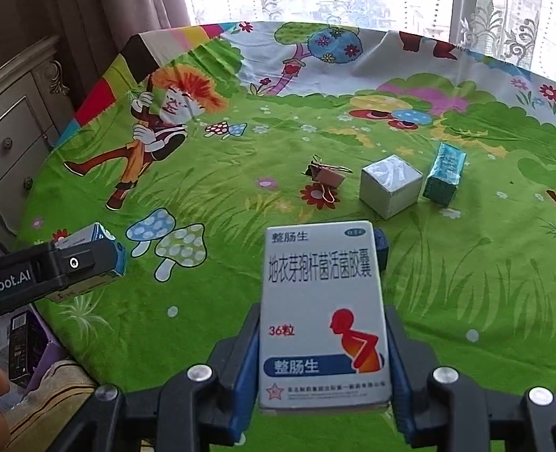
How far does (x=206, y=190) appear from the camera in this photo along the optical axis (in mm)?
347

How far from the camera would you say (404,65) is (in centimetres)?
46.9

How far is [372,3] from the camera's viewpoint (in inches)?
20.41

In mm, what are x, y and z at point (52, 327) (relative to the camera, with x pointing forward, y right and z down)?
(253, -224, 96)

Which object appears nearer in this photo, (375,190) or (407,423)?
(407,423)

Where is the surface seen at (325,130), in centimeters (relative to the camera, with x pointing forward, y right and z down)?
(39.9, 5.8, -12.2)

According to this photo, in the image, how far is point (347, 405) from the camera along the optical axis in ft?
0.265

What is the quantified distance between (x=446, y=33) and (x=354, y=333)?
638mm

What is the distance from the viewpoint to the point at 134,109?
0.423m

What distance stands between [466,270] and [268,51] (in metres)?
0.506

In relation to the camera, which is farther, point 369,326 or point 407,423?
point 369,326

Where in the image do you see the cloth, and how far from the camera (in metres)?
[479,279], 0.226 metres

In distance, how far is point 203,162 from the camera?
383 millimetres

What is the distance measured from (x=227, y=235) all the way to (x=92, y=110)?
0.934 ft

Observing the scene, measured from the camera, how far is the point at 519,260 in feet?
0.754

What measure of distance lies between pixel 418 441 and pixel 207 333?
19.8cm

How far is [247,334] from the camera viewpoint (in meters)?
0.098

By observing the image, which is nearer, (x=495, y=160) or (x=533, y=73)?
(x=495, y=160)
